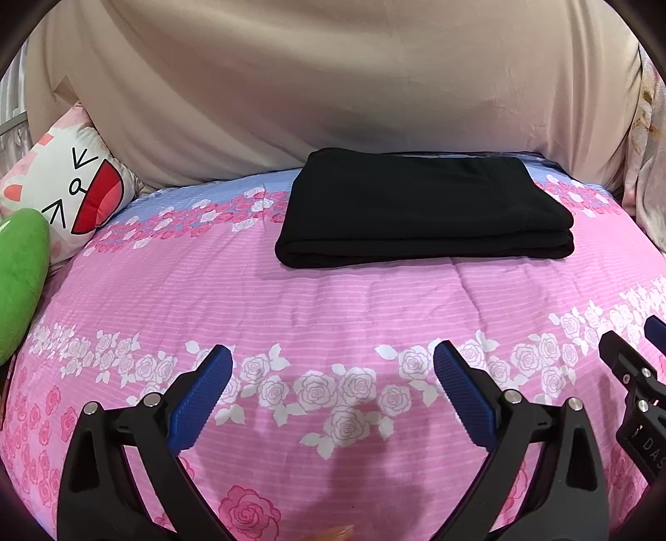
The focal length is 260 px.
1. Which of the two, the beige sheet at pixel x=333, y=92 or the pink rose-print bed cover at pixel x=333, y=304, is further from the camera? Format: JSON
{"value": "beige sheet"}
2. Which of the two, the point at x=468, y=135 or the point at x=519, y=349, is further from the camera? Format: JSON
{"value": "point at x=468, y=135"}
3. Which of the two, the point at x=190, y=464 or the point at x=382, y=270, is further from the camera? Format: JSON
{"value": "point at x=382, y=270"}
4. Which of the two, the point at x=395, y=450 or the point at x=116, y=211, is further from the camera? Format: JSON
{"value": "point at x=116, y=211"}
